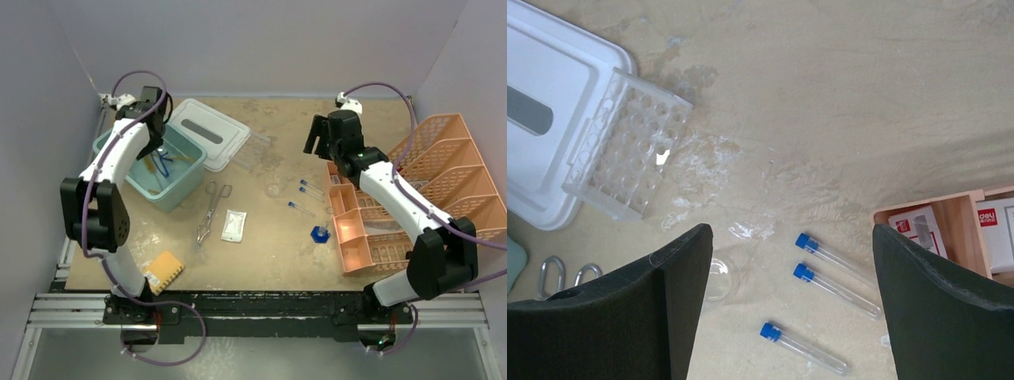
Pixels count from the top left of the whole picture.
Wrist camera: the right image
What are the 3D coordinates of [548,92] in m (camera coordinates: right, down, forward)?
(-0.231, -0.107, 0.401)

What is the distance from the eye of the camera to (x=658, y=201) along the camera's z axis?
0.367 meters

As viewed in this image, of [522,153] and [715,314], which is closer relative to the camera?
[715,314]

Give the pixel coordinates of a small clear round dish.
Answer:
[718, 277]

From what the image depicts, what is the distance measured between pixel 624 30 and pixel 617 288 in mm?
384

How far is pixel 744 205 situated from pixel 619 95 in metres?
0.179

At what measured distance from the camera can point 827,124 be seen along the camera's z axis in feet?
1.040

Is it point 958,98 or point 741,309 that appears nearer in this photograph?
point 958,98

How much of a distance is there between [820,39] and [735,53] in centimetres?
8.6

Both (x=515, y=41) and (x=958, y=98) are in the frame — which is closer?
(x=958, y=98)

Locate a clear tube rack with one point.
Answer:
(628, 146)

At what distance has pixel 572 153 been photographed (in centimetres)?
38.7

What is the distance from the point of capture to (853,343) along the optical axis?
29.7 centimetres

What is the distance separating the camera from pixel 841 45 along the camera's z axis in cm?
31.7

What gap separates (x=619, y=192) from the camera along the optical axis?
0.380m

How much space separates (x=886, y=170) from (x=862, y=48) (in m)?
0.116

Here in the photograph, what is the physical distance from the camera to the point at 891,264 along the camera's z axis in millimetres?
117

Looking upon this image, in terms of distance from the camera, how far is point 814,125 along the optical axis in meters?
0.320

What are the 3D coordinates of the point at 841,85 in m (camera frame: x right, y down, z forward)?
(0.075, -0.098, 0.315)
